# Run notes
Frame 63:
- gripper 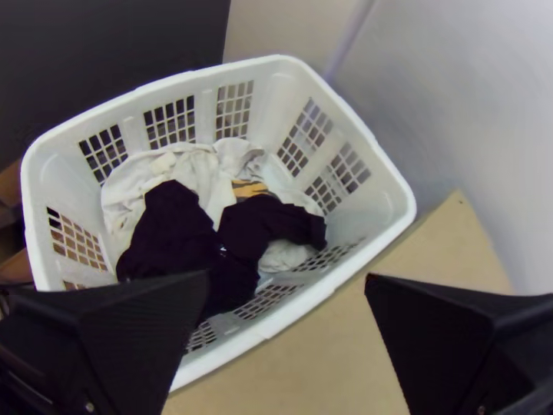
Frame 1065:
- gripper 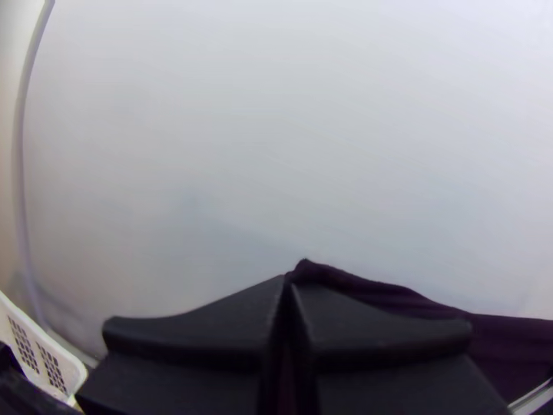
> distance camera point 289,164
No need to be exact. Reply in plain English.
That's 15 inches.
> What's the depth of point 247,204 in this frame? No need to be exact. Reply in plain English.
That's 16 inches.
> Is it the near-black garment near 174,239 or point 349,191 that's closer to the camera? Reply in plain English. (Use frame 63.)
The near-black garment near 174,239 sits closer.
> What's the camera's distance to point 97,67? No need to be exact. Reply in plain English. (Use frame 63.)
I'd estimate 28 inches.
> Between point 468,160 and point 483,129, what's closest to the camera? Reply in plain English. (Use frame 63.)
That would be point 483,129.
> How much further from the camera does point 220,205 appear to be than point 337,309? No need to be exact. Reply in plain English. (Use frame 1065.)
That's about 14 inches.
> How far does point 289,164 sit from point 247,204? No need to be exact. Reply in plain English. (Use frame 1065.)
Approximately 4 inches.
